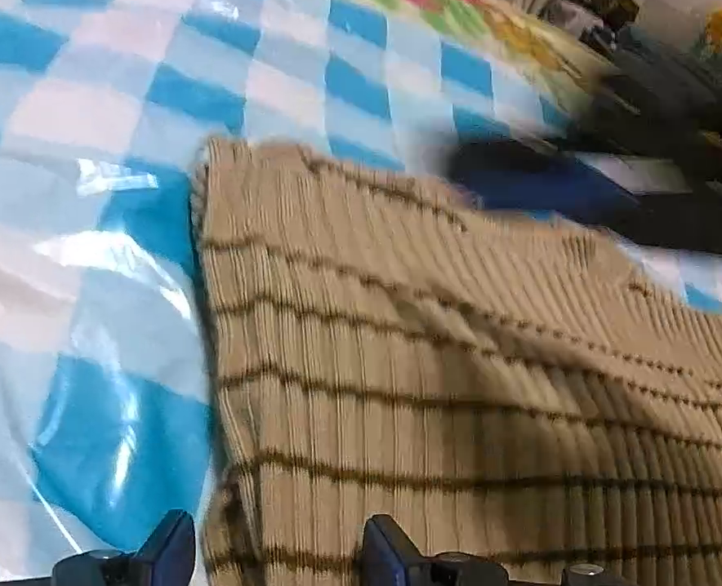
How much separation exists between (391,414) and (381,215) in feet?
0.38

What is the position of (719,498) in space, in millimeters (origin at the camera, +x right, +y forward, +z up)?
(177, 245, -90)

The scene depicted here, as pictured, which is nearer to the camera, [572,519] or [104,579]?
[104,579]

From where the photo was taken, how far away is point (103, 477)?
0.15 m

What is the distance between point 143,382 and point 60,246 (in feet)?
0.21

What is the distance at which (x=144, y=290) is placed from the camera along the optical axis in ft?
0.66

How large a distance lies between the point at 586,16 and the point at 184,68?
72.51 inches

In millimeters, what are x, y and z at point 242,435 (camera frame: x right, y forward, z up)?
(-34, 171, -41)

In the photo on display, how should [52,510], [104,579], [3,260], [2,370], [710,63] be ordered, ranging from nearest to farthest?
1. [104,579]
2. [710,63]
3. [52,510]
4. [2,370]
5. [3,260]

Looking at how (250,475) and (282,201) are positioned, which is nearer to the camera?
(250,475)

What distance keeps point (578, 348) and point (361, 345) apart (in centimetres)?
12.9

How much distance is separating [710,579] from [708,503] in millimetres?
40

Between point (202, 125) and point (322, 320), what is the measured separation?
0.14 meters

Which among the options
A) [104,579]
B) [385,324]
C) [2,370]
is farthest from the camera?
[385,324]

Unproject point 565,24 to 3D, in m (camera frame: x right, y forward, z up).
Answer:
(0.688, 1.795, 0.896)

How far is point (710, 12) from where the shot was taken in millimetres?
1616

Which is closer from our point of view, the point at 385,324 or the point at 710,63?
the point at 710,63

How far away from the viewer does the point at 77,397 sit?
0.533 feet

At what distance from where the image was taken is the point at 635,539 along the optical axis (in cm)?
20.7

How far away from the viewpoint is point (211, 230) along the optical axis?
21.5cm

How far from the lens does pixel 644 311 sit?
1.176ft

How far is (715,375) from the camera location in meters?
0.35

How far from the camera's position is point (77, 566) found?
0.284 ft
